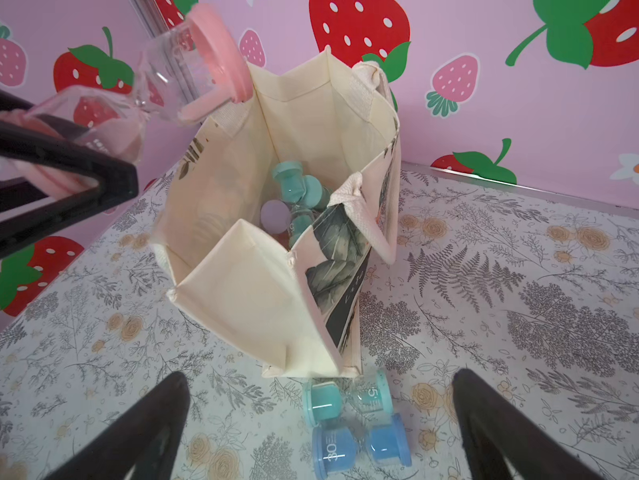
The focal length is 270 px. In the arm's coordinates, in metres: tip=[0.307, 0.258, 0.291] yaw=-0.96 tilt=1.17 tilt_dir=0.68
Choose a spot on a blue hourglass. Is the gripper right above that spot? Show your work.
Blue hourglass: at (358, 447)
Spot straight below the gripper: (359, 449)
Gap right in the image: about -0.001 m
Gap up in the image: about 0.002 m
Image right, in the arm's axes = (cos(yaw), sin(yaw)) = (cos(-0.96), sin(-0.96)) = (0.574, -0.819)
Image up, in the arm's axes = (-sin(yaw), cos(yaw)) = (0.819, 0.574)
Move = gap right * image right + gap up * image up = -0.001 * (0.574, -0.819) + 0.002 * (0.819, 0.574) = (0.001, 0.002) m
New position = tip + move = (0.307, 0.258) + (0.001, 0.002) = (0.308, 0.260) m
Distance to move = sqrt(0.001^2 + 0.002^2) = 0.002 m
Lined up (within 0.02 m)? 0.002 < 0.02, so yes
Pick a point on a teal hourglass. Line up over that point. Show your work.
Teal hourglass: at (344, 401)
Spot straight below the gripper: (359, 449)
Gap right in the image: about -0.014 m
Gap up in the image: about 0.046 m
Image right, in the arm's axes = (cos(yaw), sin(yaw)) = (cos(-0.96), sin(-0.96)) = (0.574, -0.819)
Image up, in the arm's axes = (-sin(yaw), cos(yaw)) = (0.819, 0.574)
Move = gap right * image right + gap up * image up = -0.014 * (0.574, -0.819) + 0.046 * (0.819, 0.574) = (0.030, 0.038) m
New position = tip + move = (0.307, 0.258) + (0.030, 0.038) = (0.337, 0.296) m
Distance to move = sqrt(0.030^2 + 0.038^2) = 0.048 m
Already lined up (within 0.02 m)? 0.048 >= 0.02, so no
